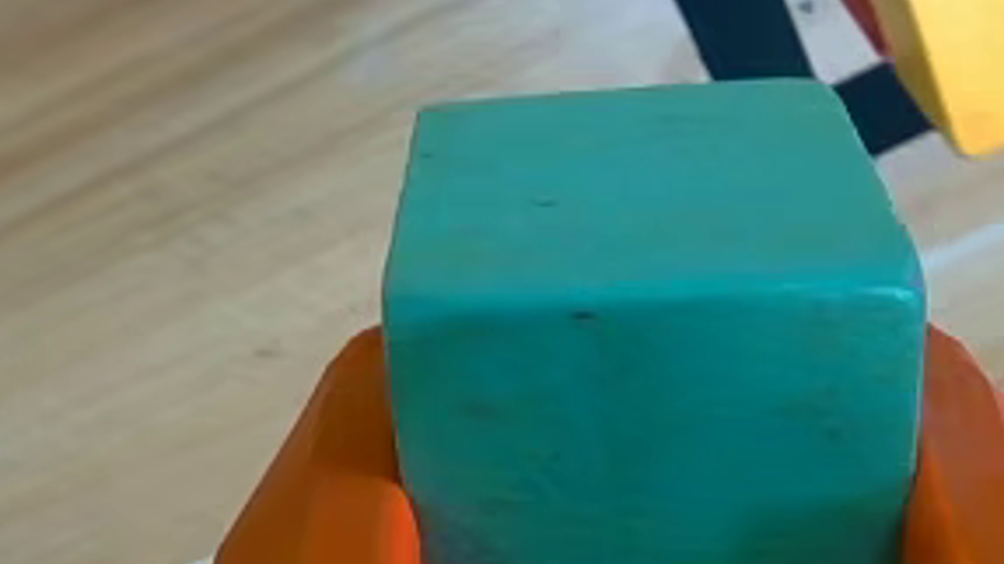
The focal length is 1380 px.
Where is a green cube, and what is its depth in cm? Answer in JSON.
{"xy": [655, 289], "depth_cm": 10.5}
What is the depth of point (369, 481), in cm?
11.4
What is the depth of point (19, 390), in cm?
30.8
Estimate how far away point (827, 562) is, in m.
0.117
